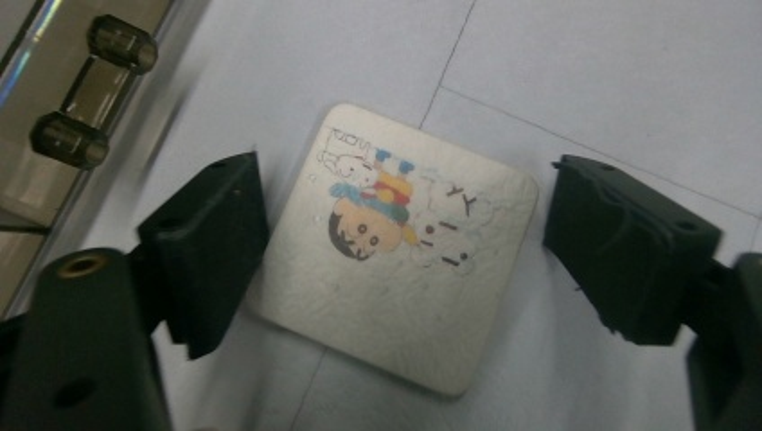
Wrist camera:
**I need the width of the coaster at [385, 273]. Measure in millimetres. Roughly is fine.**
56 mm.

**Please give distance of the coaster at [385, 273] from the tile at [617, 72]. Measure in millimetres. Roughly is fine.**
85 mm.

